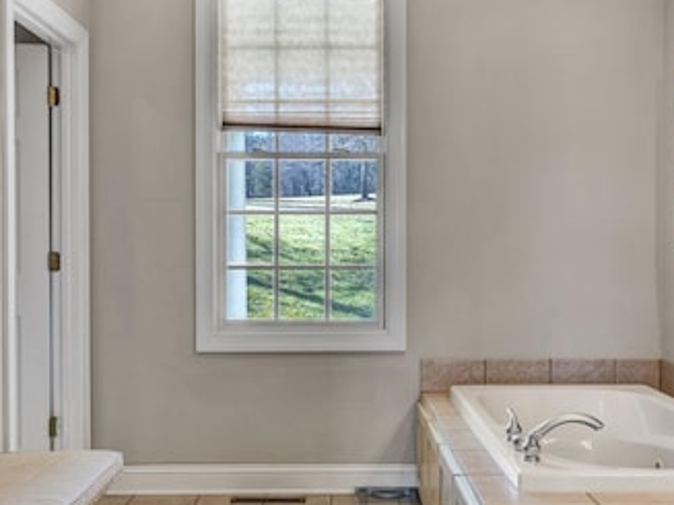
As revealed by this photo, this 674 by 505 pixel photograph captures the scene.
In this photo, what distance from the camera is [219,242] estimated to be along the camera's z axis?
4025 millimetres

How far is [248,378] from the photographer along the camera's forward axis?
4.01m

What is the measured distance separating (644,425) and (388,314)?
119cm

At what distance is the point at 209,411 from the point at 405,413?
888mm

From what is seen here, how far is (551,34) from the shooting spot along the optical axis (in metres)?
3.98

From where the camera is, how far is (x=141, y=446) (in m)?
4.02

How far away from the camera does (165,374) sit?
4016mm

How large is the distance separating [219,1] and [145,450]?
2.04m

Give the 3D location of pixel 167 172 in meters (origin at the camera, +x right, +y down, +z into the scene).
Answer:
(-0.75, -0.36, 4.01)

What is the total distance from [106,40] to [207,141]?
630mm

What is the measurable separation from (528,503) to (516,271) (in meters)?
1.85

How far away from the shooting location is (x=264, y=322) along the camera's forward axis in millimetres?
4039

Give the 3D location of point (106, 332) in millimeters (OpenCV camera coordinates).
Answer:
(-1033, 362, 4014)

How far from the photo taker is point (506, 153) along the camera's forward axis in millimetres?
3973

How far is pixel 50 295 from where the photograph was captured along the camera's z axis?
385cm

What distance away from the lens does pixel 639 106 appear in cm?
397

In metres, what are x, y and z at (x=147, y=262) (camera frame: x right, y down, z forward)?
(-0.85, 0.05, 4.01)

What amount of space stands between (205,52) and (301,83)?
0.45 metres
